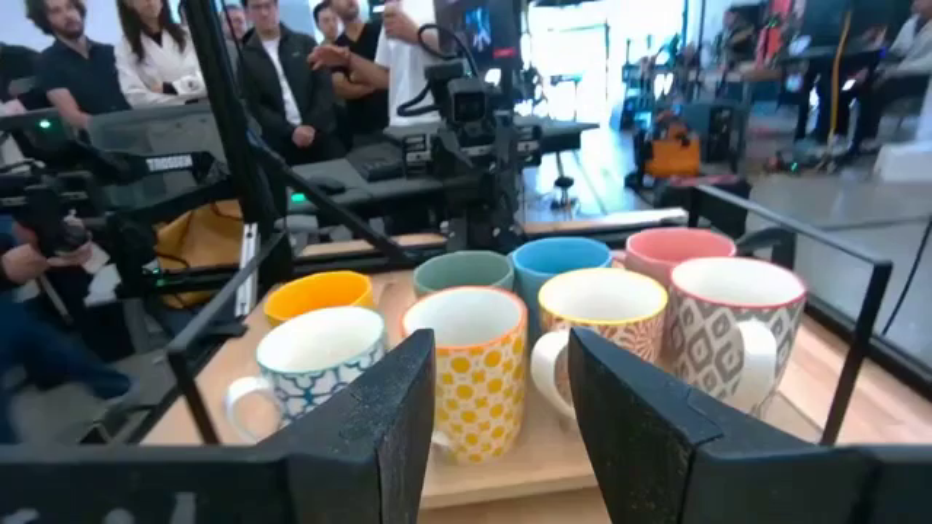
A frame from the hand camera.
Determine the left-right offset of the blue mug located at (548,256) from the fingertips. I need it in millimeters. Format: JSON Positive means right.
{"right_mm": 72}
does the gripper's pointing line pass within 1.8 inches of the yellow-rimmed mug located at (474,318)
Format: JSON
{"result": false}
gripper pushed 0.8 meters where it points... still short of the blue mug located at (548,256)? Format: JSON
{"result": false}
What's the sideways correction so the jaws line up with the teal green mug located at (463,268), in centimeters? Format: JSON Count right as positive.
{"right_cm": -1.1}
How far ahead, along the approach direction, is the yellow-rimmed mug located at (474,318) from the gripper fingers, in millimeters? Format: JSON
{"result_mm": 226}
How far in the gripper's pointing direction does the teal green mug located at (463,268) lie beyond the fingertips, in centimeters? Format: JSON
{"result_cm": 32.9}
